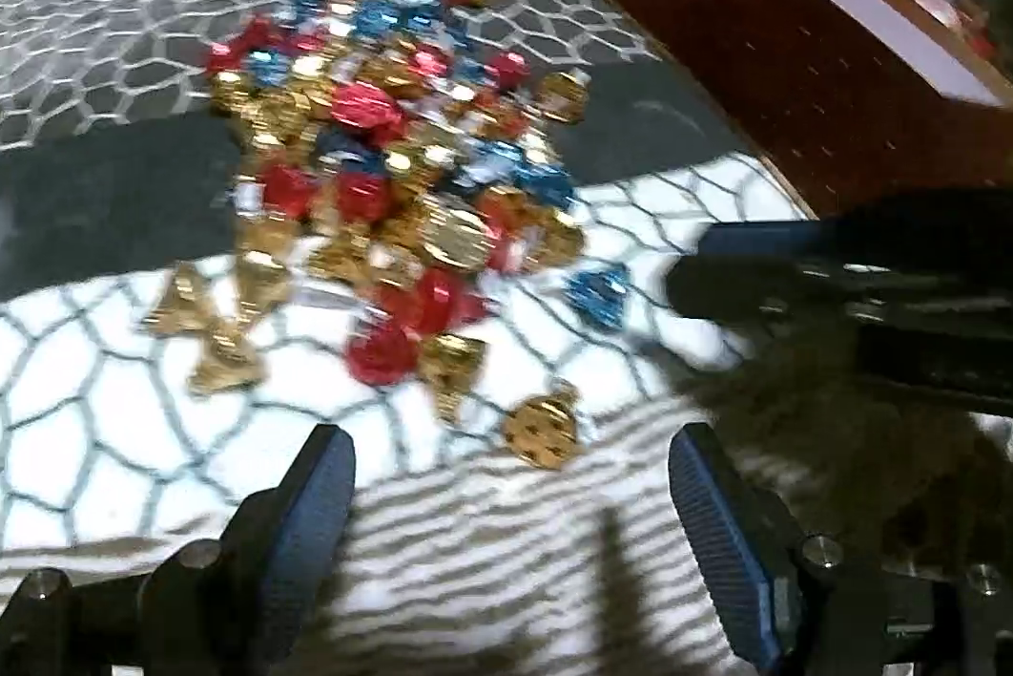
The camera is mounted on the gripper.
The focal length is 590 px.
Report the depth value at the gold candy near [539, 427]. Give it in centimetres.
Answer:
It's 16.6 cm away.
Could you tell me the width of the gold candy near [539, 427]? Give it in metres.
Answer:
Best guess: 0.022 m.
